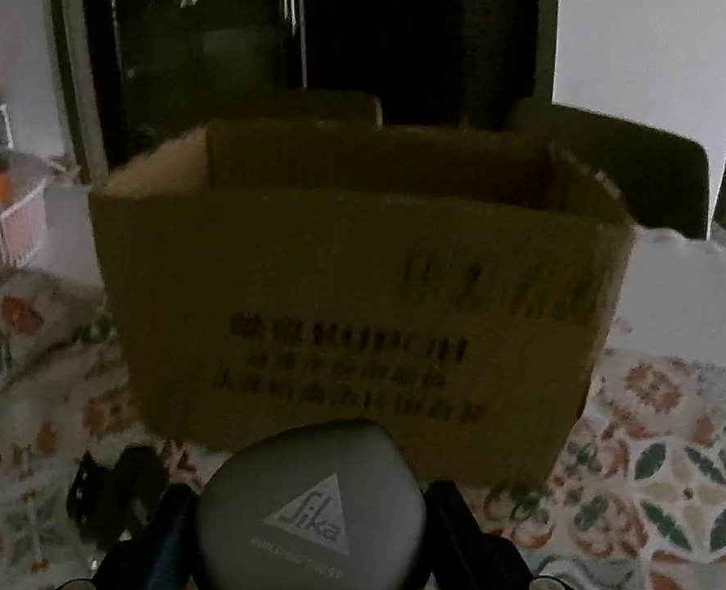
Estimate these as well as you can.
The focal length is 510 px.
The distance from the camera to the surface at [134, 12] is 54.6 in.
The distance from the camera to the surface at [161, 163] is 10.2 in.
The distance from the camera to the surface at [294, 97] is 27.3 in.
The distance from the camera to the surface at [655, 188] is 27.9 in.
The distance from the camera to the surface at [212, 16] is 54.5 in.
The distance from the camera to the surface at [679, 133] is 48.3 in.
